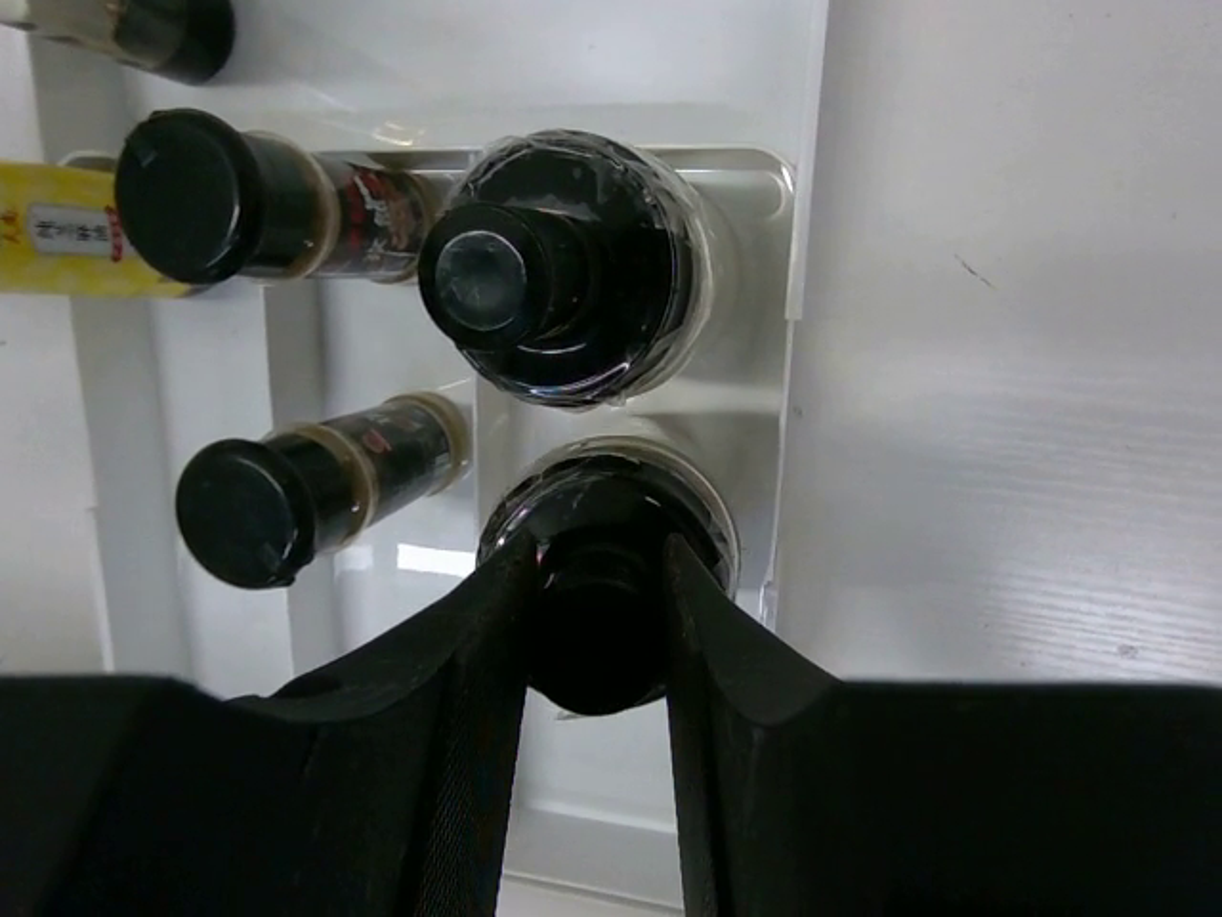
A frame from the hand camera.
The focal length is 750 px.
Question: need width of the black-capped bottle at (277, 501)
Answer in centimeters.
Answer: 3.7

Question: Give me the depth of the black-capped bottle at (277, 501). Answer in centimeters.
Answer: 19.0

